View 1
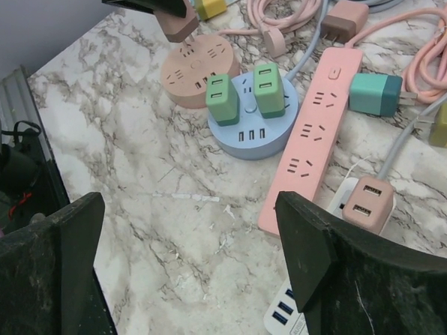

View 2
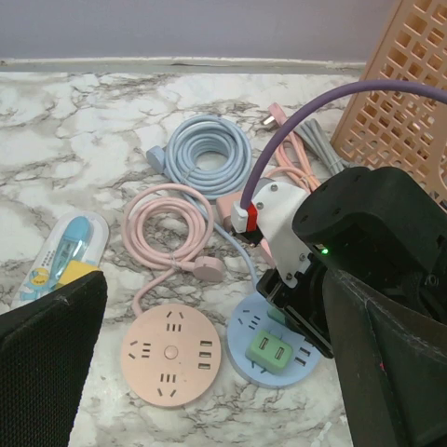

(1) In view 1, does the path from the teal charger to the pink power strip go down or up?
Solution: down
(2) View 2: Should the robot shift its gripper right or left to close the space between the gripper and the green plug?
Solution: right
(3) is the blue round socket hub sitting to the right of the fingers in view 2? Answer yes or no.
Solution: yes
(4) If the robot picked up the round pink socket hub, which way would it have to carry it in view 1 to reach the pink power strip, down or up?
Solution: down
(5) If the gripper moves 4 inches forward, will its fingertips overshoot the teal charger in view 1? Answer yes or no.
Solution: no
